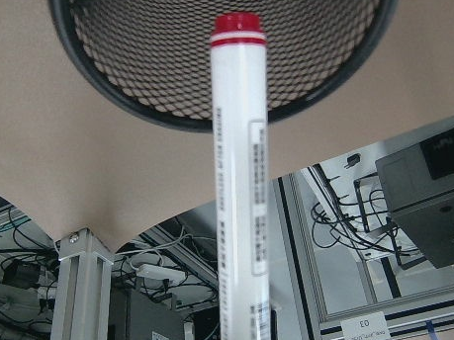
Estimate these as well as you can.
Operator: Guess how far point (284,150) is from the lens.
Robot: About 334 millimetres
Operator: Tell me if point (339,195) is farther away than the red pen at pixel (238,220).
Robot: Yes
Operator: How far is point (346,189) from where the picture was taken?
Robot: About 1739 millimetres
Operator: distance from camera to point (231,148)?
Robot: About 123 millimetres
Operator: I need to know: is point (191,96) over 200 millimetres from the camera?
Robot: No
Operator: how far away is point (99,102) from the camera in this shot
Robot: About 284 millimetres
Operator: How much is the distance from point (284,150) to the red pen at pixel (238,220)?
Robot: About 214 millimetres
